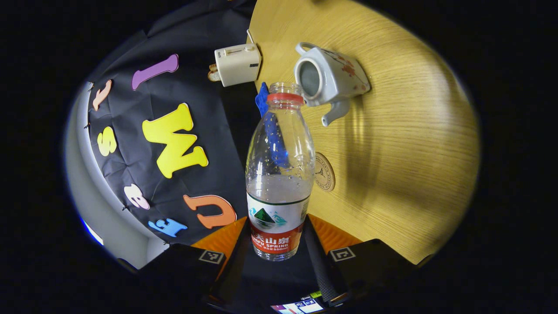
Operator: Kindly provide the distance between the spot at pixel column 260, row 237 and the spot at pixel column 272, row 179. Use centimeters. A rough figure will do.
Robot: 7 centimeters
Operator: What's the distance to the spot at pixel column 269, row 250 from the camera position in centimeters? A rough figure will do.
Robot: 11 centimeters
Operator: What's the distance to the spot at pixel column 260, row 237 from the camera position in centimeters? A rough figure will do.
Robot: 11 centimeters
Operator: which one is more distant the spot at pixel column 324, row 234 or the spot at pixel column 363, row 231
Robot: the spot at pixel column 363, row 231
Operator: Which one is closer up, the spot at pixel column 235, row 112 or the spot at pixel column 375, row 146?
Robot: the spot at pixel column 375, row 146
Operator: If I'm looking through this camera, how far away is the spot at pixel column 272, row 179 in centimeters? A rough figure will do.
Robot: 10 centimeters
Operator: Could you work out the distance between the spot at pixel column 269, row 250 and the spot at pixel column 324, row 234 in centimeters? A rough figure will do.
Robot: 6 centimeters
